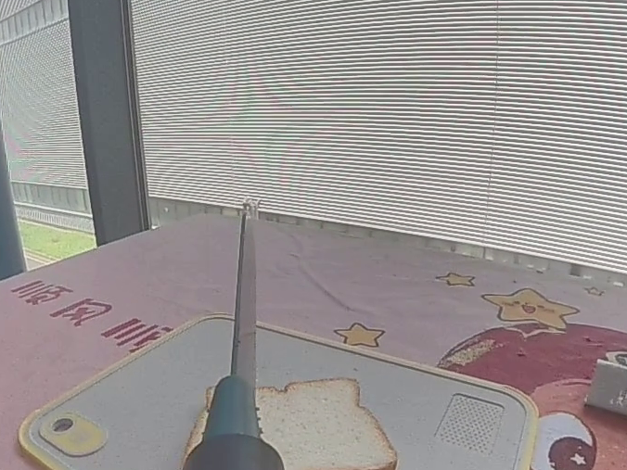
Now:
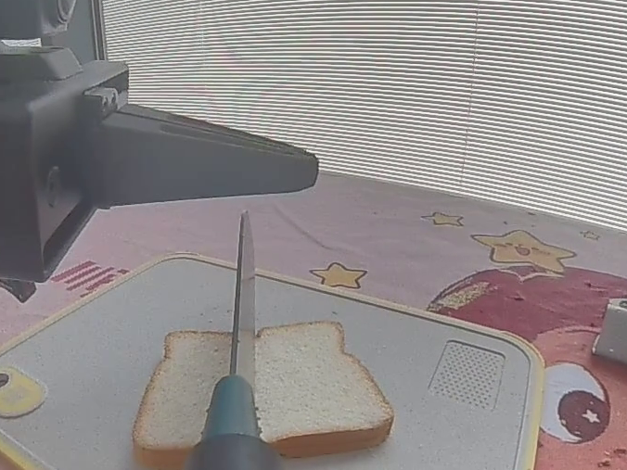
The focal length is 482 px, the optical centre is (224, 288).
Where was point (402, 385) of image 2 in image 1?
[409, 432]
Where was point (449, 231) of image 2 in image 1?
[461, 291]
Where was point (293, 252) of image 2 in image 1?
[319, 313]
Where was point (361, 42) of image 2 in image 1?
[382, 103]
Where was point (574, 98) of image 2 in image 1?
[585, 154]
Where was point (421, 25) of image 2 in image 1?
[438, 87]
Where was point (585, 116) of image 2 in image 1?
[597, 170]
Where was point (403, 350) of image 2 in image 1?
[415, 403]
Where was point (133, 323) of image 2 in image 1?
[179, 376]
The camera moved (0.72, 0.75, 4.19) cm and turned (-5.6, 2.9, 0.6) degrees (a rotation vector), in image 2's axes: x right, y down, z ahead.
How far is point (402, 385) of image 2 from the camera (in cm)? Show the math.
In image 1: (409, 432)
Lens distortion: too large to triangulate
Estimated depth ≈ 21.2 cm
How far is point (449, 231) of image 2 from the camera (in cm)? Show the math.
In image 1: (461, 291)
Lens distortion: too large to triangulate
Estimated depth ≈ 38.1 cm
